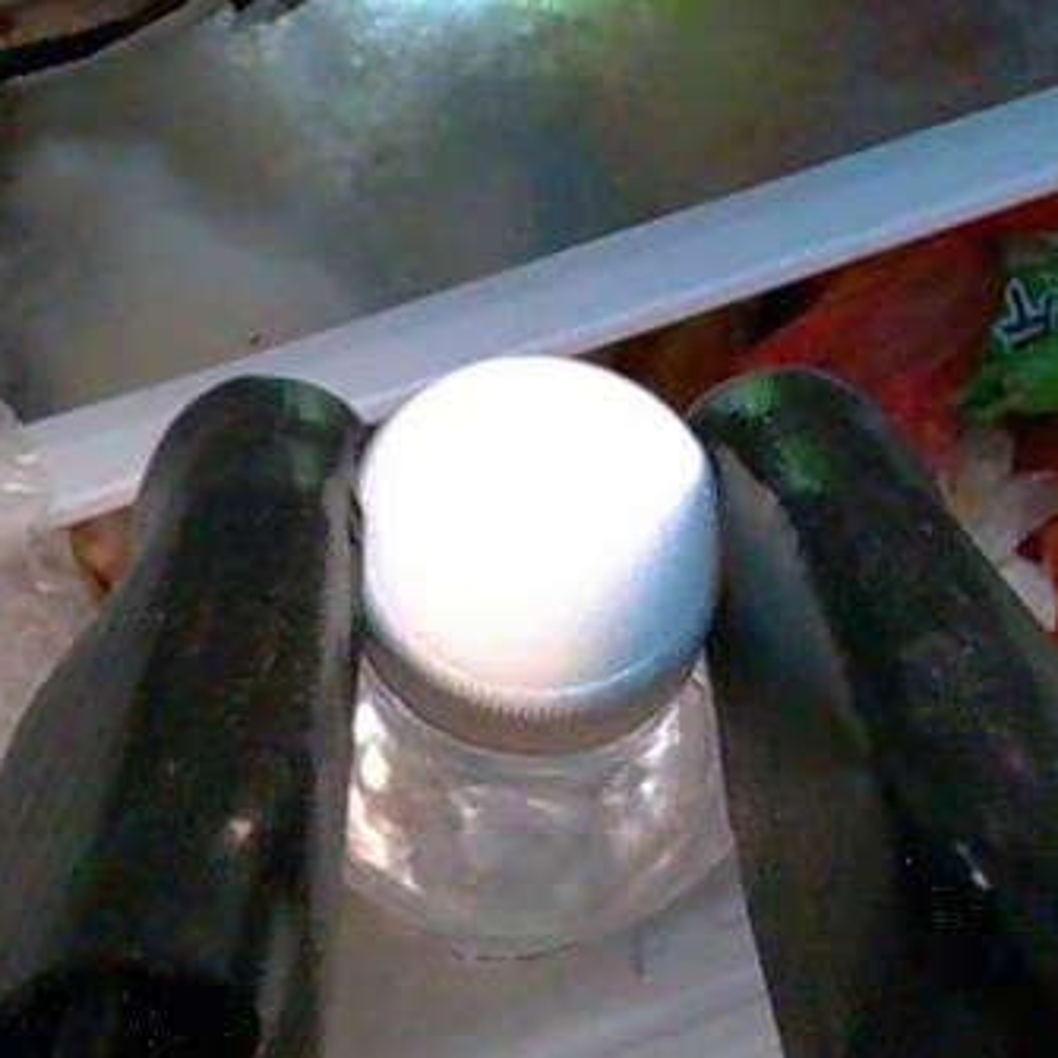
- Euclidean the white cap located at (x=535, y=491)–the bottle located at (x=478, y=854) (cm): 4
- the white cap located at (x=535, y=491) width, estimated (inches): 1
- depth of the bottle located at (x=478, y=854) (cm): 11
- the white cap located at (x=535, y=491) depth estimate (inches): 3
